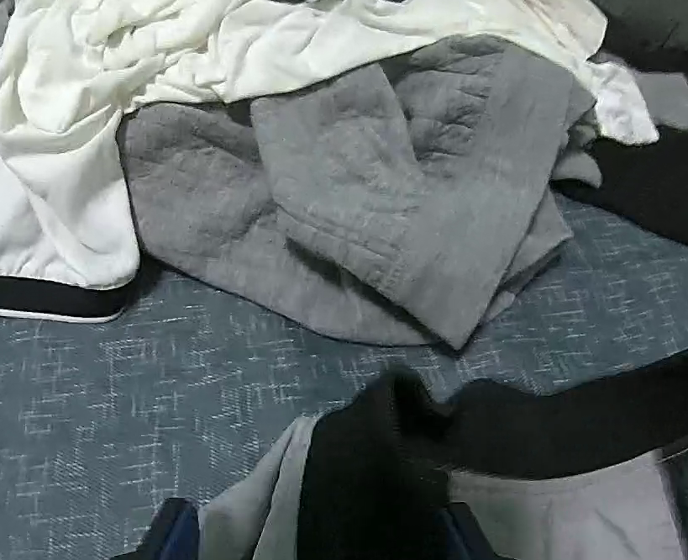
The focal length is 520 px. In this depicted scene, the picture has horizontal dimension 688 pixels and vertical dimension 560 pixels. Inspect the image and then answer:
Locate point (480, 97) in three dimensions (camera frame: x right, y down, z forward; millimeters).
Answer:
(69, -94, 245)

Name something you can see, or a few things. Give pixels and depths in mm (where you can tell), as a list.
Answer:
- black elastic band [564, 420]
- grey garment [355, 192]: 216 mm

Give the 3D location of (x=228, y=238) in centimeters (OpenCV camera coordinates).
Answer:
(-5.0, -1.9, 22.3)

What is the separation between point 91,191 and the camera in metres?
0.210

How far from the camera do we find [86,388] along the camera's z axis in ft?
0.629

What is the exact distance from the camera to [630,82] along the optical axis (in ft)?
1.136

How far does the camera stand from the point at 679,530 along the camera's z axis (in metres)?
0.148

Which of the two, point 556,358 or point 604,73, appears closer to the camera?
point 556,358

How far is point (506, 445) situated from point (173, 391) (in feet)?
0.431

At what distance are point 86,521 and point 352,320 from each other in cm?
13.3

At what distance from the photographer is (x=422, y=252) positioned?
8.14 inches

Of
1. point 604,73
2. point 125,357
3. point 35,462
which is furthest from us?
point 604,73

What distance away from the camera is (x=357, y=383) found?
0.674 feet

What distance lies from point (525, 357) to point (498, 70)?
14.7cm

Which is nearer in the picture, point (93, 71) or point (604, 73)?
point (93, 71)

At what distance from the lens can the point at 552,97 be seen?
0.245m

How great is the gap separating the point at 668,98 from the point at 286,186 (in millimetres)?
381

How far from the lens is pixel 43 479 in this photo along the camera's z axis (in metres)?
0.163
